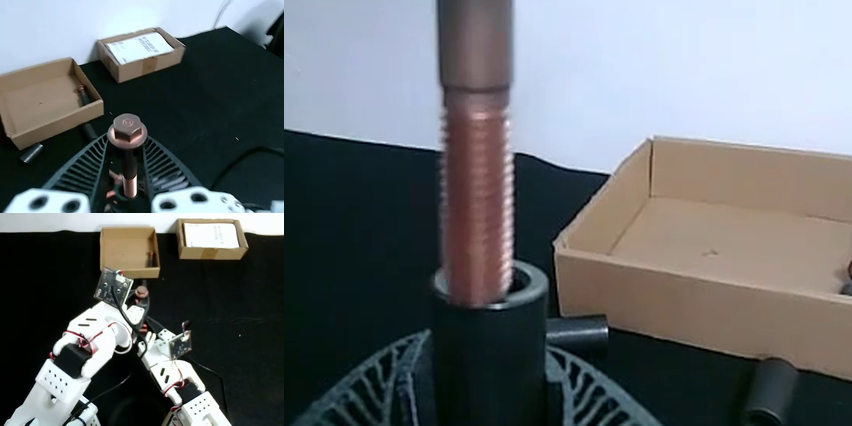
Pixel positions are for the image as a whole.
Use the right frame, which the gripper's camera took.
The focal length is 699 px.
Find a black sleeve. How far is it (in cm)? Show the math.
Pixel: (491, 393)
Edges: (432, 378), (545, 380)
Span in pixels = √((545 − 432)² + (380 − 378)²) = 113 px
Real span ≈ 1.8 cm
Depth = focal length × real span ÷ span in pixels = 699 × 1.8 ÷ 113 = 11.1 cm
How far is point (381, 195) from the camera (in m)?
0.403
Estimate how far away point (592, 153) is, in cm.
38.9
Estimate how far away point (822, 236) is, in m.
0.291
